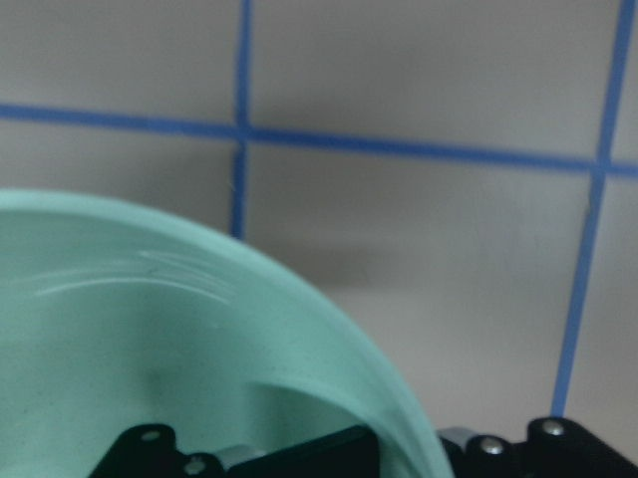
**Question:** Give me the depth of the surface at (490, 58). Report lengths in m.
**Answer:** 0.298 meters, roughly.

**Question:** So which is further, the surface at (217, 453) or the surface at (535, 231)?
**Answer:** The surface at (535, 231) is more distant.

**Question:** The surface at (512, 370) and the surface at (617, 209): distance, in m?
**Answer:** I'd say 0.132 meters.

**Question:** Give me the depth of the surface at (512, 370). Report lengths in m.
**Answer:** 0.331 meters from the camera.

